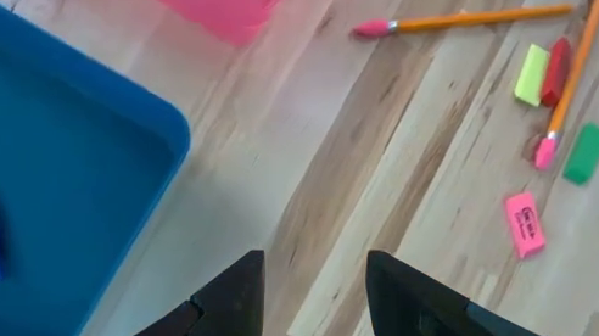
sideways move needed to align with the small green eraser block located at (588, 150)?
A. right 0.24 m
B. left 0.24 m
A
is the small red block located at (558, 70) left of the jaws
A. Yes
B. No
B
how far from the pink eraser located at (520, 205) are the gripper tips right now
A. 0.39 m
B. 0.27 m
B
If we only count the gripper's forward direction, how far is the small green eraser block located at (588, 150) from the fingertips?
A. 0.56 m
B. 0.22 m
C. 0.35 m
B
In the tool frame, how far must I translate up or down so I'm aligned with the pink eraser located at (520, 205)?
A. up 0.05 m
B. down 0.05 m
B
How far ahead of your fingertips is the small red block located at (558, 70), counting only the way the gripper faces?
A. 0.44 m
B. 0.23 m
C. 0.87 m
B
